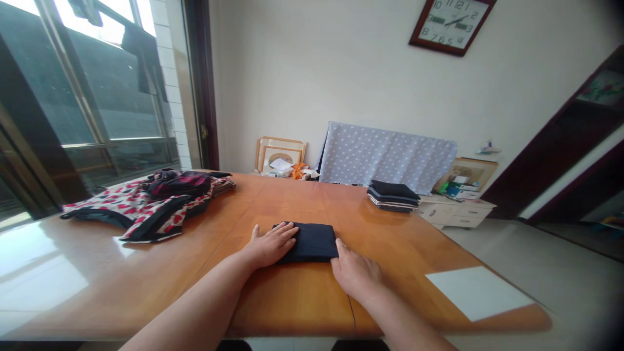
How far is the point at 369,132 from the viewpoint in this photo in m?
1.385

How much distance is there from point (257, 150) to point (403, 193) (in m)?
1.435

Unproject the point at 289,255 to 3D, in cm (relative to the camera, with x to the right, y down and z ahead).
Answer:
(-5.6, 23.0, 35.7)

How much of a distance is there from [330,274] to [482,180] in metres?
2.741

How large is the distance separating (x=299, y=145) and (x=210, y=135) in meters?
0.787

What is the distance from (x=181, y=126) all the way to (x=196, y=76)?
48.6 cm

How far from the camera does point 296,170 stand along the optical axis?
148.4 centimetres

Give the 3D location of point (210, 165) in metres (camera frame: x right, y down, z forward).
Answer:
(-0.961, -0.175, 1.447)

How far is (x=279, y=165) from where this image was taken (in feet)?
5.204

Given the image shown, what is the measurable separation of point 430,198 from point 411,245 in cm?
157.4

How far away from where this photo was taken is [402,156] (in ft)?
5.079

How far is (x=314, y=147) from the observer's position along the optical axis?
1.676 meters

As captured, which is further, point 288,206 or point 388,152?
point 388,152

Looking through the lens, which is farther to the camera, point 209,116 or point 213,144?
point 213,144

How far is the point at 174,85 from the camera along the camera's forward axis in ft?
3.551

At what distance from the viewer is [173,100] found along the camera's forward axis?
1.151 metres

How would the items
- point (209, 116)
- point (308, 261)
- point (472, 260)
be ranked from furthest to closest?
point (209, 116) > point (472, 260) > point (308, 261)

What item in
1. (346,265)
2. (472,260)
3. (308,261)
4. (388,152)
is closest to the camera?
(346,265)

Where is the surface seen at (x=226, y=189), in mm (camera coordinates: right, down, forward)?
(-377, 55, 677)

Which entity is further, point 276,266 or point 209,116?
point 209,116

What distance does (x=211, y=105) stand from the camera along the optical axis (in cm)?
119.6

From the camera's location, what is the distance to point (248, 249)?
0.315 m

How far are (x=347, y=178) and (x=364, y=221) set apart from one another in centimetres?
103.8
